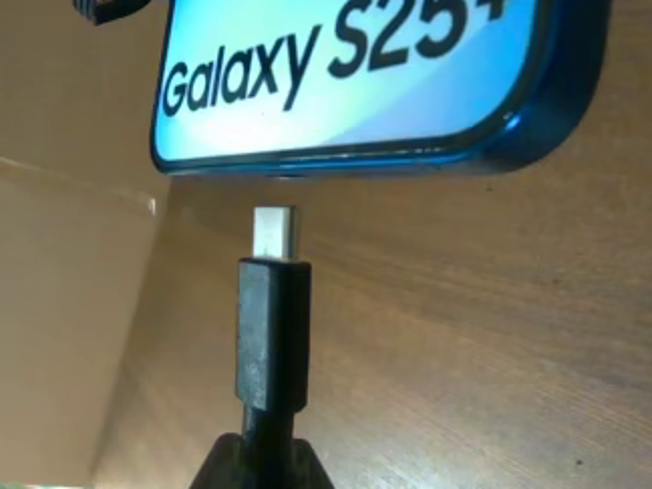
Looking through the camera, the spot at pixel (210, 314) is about 678 mm away.
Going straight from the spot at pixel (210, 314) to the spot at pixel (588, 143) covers 434 mm.
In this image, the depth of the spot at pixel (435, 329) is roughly 413 mm.
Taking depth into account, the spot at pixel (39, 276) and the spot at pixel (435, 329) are 587 mm apart.
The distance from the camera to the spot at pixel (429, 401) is 404 mm.
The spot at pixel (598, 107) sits 355 mm from the camera.
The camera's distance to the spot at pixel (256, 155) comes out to 82 mm.
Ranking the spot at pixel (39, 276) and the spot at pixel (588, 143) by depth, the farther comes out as the spot at pixel (39, 276).
